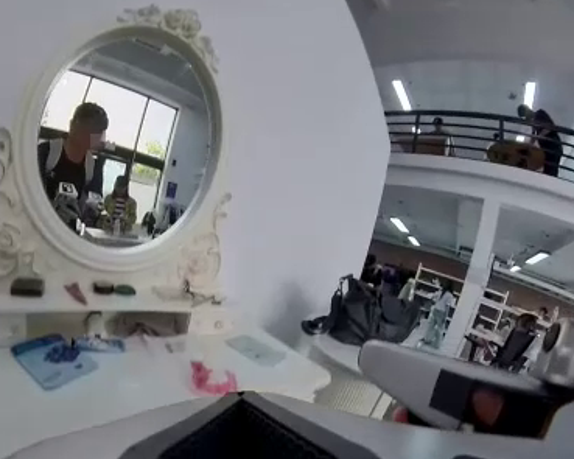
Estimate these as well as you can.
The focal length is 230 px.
How far is the spot at pixel (x=268, y=268) from the spot at pixel (x=217, y=75), in m? The distance is about 0.676 m.
How far into the scene is the spot at pixel (x=288, y=442), counting from the camera, in m? About 0.062 m from the camera.
Could you estimate how far the spot at pixel (x=433, y=170) is from the camera, in m? 3.104 m.
Which has the lower depth value, the spot at pixel (x=159, y=226) or the spot at pixel (x=347, y=181)? Should be the spot at pixel (x=159, y=226).
Check: the spot at pixel (x=217, y=75) nearer than 0.5 m to camera? nope
Along the viewing direction, how far away is the spot at pixel (x=268, y=268), in m? The spot at pixel (x=268, y=268) sits about 0.920 m away.
Say the depth of the spot at pixel (x=213, y=128). (in m) Looks like 0.654 m.
